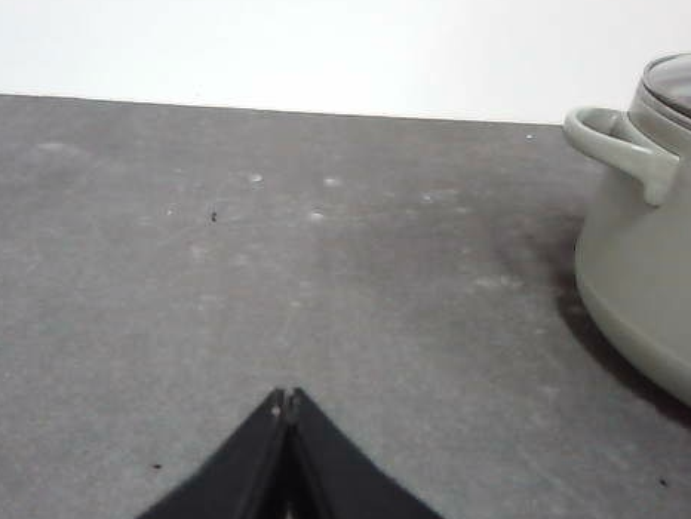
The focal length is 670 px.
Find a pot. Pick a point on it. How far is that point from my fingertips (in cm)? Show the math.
Where the fingertips would meet: at (286, 411), depth ≈ 13.3 cm
Pot: at (668, 266), depth ≈ 31.1 cm
Ahead = object depth - fingertip depth = 31.1 - 13.3 = 17.8 cm
Right of the fingertips ≈ 17.5 cm
Down from the fingertips ≈ -3.1 cm
Straight-line distance = sqrt(ahead^2 + right^2 + down^2) = sqrt(17.8^2 + 17.5^2 + (-3.1)^2) = 25.2 cm
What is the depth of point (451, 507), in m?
0.277
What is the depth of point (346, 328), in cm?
38.3
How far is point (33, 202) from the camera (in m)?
0.500
